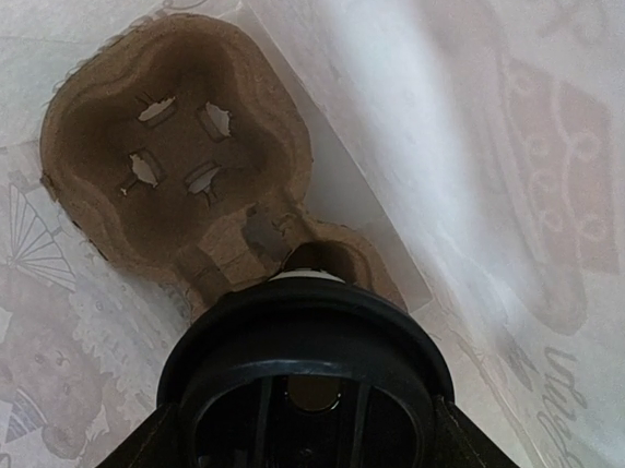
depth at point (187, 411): 7.3 cm
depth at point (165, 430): 7.3 cm
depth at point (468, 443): 6.6 cm
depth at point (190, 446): 7.7 cm
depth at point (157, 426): 7.3 cm
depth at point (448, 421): 7.6 cm
